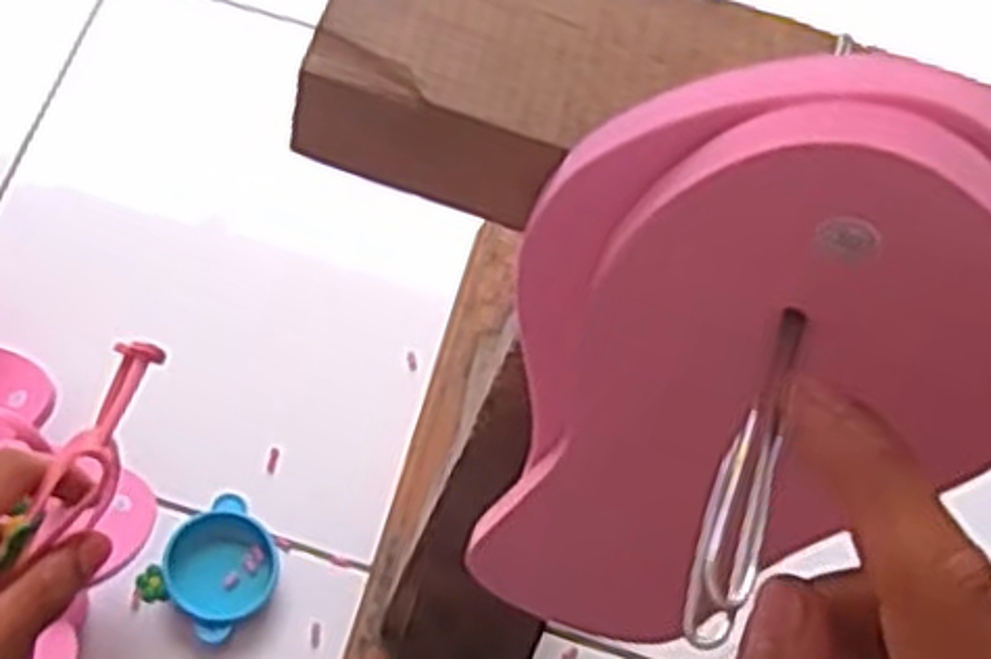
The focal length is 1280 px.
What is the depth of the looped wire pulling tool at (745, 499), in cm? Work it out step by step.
Opposite edges: (788, 308), (707, 650)
Actual span across the line of sight: about 6.8 cm
Span in pixels = sqrt((788 - 707)^2 + (650 - 308)^2) = 351 px
Distance from the camera = focal length * actual span / span in pixels = 1280 * 6.8 / 351 = 24.8 cm
